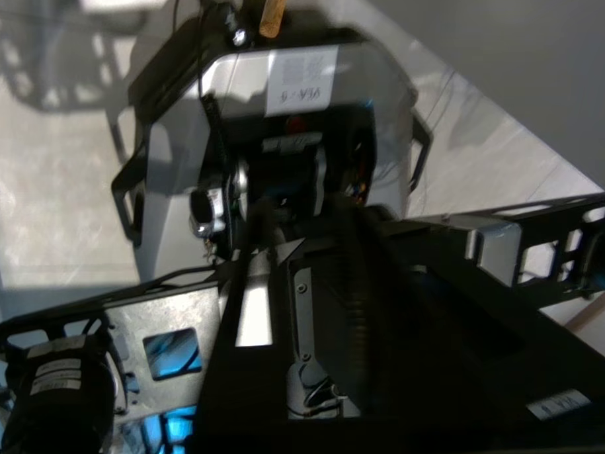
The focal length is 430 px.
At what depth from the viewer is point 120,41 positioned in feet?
2.373

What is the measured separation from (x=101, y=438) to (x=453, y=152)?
3.634 ft

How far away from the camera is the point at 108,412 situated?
1.233 ft

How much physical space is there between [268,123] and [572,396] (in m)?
0.506

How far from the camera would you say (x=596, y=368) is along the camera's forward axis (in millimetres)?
313

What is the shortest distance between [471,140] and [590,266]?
691 mm

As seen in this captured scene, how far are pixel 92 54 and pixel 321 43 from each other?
0.404 meters

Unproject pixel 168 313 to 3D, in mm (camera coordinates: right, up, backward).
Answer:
(-134, -86, -417)

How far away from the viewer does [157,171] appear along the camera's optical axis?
65.6 cm

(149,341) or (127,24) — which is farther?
(127,24)

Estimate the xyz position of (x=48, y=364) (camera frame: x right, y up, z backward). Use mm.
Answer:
(-228, -123, -367)

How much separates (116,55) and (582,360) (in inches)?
30.74

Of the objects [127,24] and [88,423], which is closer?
[88,423]

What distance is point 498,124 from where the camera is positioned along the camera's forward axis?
1.187 meters

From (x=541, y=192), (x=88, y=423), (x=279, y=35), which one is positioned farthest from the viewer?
(x=541, y=192)

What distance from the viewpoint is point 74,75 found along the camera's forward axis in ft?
2.408

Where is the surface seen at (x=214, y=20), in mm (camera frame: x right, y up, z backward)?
(-125, 291, -602)

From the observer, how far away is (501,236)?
51.2cm

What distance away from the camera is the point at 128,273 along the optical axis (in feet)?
3.595

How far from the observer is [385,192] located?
0.828 m

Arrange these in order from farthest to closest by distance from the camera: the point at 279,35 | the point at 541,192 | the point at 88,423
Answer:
the point at 541,192
the point at 279,35
the point at 88,423

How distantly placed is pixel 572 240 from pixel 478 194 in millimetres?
819

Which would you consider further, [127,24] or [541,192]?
[541,192]
